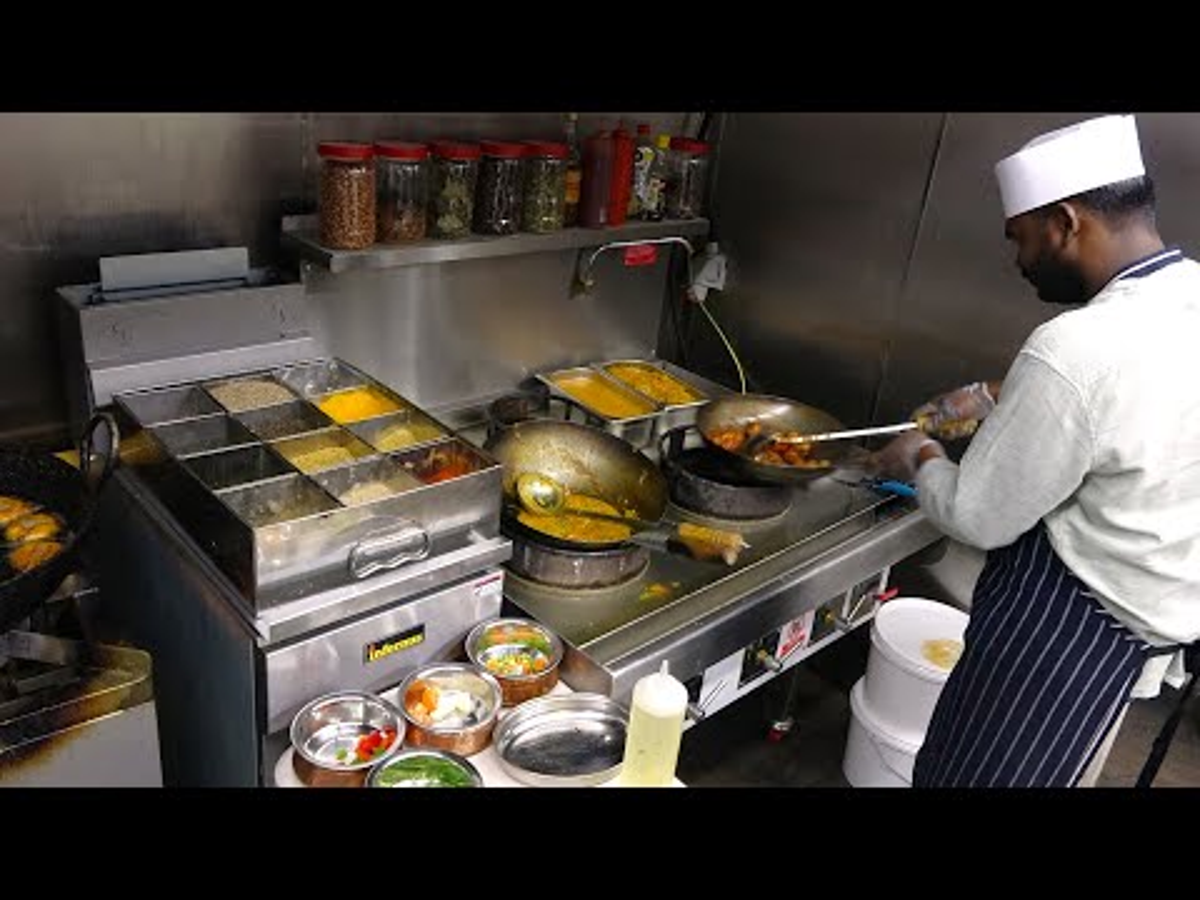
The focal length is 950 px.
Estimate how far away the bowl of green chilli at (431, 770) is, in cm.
145.5
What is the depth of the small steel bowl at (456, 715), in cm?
157.6
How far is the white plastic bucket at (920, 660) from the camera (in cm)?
243.4
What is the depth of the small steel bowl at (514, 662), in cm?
169.8
